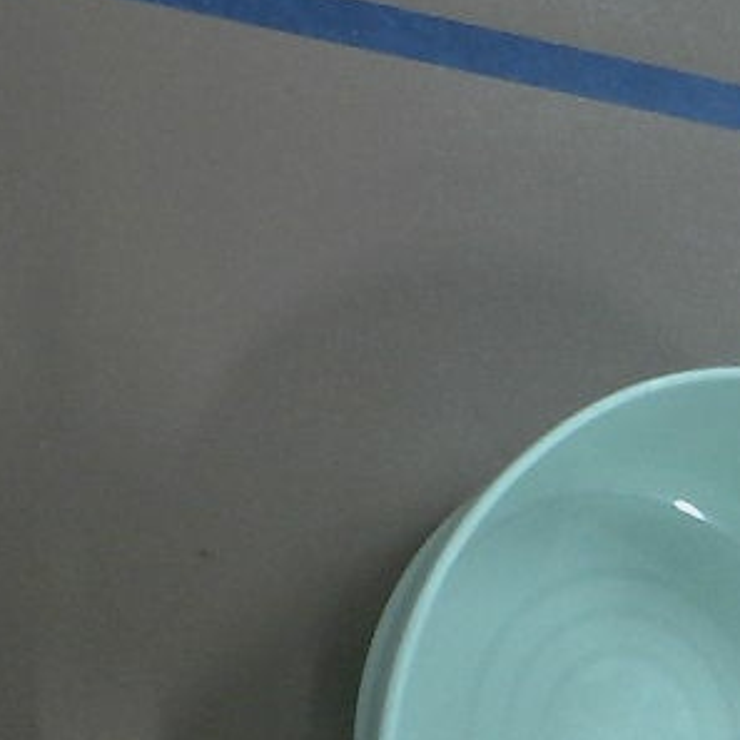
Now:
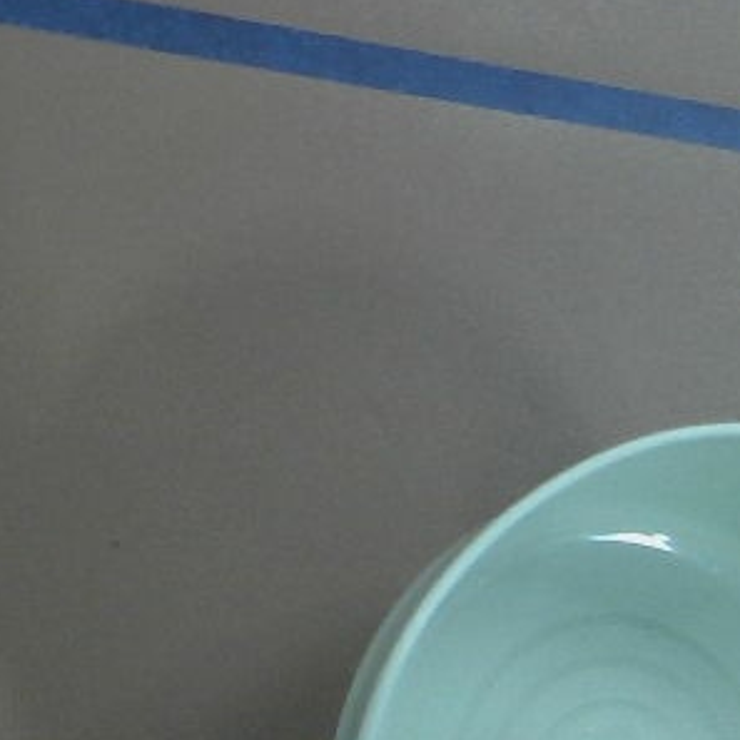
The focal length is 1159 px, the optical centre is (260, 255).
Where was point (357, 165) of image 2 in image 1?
[466, 156]
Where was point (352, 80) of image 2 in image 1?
[462, 66]
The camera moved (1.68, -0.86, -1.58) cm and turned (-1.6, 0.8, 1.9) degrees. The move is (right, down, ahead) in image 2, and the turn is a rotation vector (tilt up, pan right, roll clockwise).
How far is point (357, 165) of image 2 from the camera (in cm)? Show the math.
Same point in image 1: (466, 156)
Lens distortion: small
Corrected for the turn = (466, 156) rotated by (1.6, -0.8, -1.9) degrees = (446, 117)
Disparity in x = 446 - 357 = 89 px
Pixels from centre = 446 - 260 = 186 px
Depth = (focal length * move right - pixels from centre * move ahead) / disparity = (1159 * 1.68 - 186 * (-1.58)) / 89 = (1947.12 - (-293.88)) / 89 = 2241 / 89 = 25.2 cm
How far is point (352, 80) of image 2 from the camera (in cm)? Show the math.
Same point in image 1: (462, 66)
Lens distortion: small
Corrected for the turn = (462, 66) rotated by (1.6, -0.8, -1.9) degrees = (439, 27)
Disparity in x = 439 - 352 = 87 px
Pixels from centre = 439 - 260 = 179 px
Depth = (focal length * move right - pixels from centre * move ahead) / disparity = (1159 * 1.68 - 179 * (-1.58)) / 87 = (1947.12 - (-282.82)) / 87 = 2229.94 / 87 = 25.6 cm
